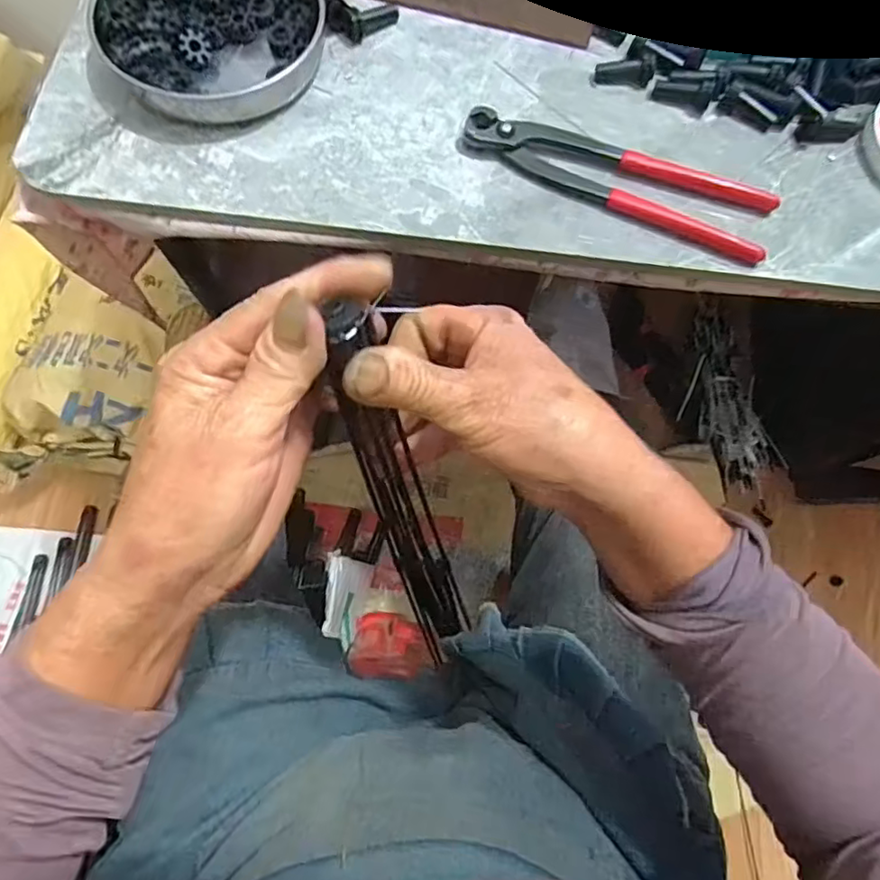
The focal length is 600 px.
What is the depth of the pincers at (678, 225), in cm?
37.4
